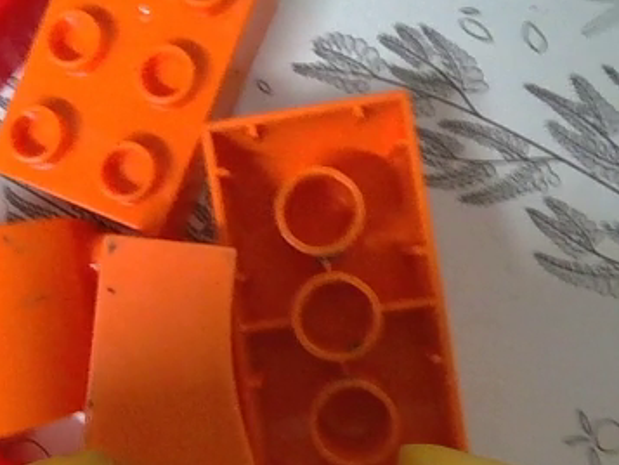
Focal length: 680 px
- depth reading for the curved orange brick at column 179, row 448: 9.1cm
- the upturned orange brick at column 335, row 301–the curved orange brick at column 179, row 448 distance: 3.1cm
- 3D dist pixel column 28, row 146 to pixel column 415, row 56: 6.9cm
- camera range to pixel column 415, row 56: 12.4cm
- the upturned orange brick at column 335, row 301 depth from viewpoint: 10.4cm
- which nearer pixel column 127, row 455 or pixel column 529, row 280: pixel column 127, row 455
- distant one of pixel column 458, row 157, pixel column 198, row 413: pixel column 458, row 157
